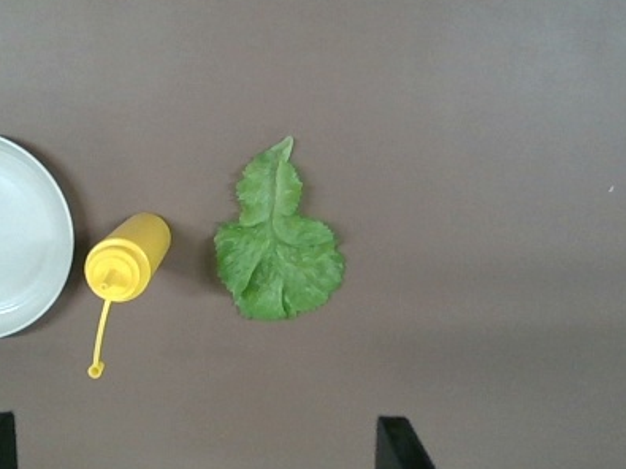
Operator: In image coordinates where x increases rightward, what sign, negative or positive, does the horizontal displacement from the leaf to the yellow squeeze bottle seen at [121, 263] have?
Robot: Negative.
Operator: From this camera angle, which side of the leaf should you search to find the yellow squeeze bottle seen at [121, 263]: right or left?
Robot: Left.
